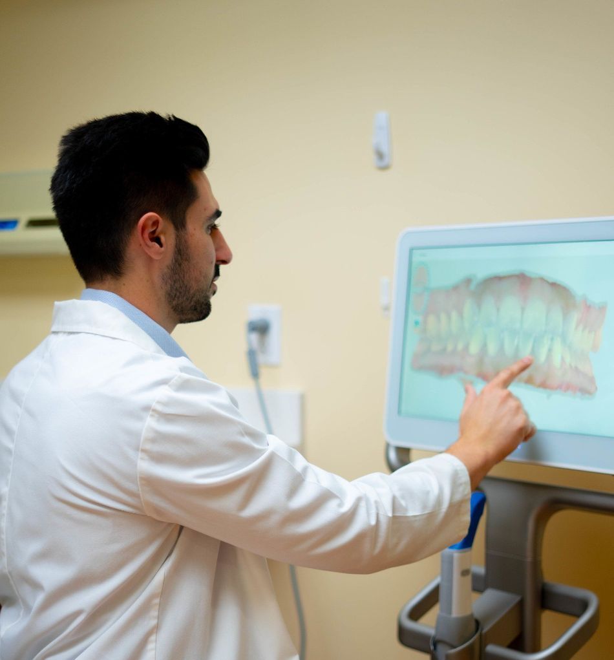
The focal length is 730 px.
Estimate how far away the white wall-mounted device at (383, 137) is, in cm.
156.2
